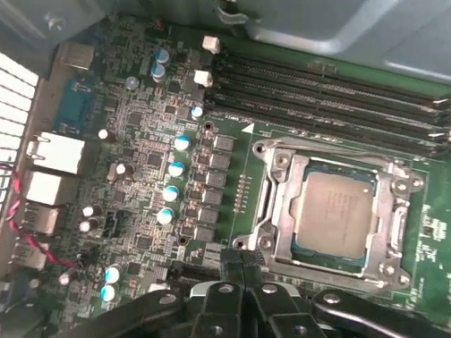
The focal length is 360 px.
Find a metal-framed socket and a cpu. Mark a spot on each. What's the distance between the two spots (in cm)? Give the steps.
Metal-framed socket: pixel (274, 197), depth ~ 20.2 cm
Cpu: pixel (332, 210), depth ~ 19.9 cm
Difference across the image ~ 3.3 cm
Depth difference = 20.2 - 19.9 = 0.3 cm
Distance = sqrt(difference across the image**2 + depth difference**2) = sqrt(3.3**2 + 0.3**2) = 3.3 cm
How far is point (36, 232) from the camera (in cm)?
18.5
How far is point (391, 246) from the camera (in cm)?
20.0
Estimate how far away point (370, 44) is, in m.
0.193
